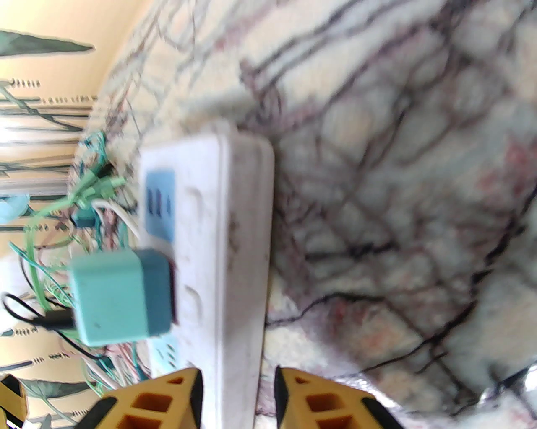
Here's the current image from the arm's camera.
The lateral move that lines the hand up with the white power strip at (207,187) is 0.6 inches left.
The lateral move that lines the hand up with the teal charger plug at (122,289) is 2.1 inches left.
Moving straight along its axis, the tool tip reaches the level of the teal charger plug at (122,289) after 1.0 inches.
The white power strip at (207,187) lies ahead of the gripper tips, along the gripper axis, by 1.6 inches.
